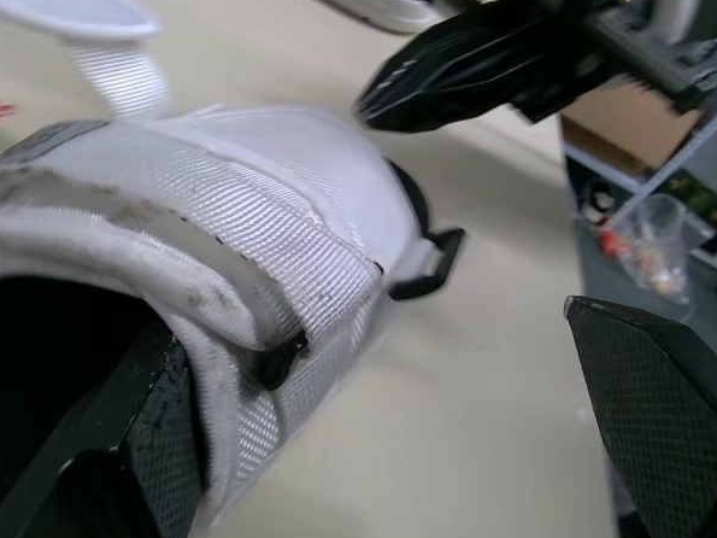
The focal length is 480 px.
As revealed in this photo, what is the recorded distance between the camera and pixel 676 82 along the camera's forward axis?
0.482ft

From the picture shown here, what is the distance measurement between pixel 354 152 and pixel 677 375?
0.10 meters

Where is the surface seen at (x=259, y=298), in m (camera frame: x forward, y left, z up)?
(0.077, 0.016, -0.005)

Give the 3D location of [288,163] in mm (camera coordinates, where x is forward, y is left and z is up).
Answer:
(111, 16, 24)

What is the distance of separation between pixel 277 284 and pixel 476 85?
0.12 meters

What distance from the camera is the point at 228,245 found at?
0.248 feet

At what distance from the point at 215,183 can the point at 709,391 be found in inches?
3.20

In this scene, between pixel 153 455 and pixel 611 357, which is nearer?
pixel 153 455

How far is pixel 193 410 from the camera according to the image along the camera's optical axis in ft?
0.24

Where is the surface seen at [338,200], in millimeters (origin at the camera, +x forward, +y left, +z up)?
(112, 5, 16)

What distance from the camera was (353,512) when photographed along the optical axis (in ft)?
0.44

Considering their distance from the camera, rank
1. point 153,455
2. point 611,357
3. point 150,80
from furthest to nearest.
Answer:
point 150,80, point 611,357, point 153,455

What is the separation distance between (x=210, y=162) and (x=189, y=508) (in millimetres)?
60

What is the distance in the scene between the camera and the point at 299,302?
0.08m

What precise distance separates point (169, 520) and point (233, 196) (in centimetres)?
5.2

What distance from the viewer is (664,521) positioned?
0.221ft

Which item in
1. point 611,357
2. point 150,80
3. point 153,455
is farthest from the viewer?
point 150,80

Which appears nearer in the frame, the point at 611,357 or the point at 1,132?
the point at 611,357

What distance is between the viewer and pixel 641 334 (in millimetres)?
74

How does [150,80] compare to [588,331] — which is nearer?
[588,331]

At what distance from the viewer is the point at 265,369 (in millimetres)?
82

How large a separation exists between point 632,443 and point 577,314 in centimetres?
2.9

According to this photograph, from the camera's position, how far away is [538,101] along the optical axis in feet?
0.61
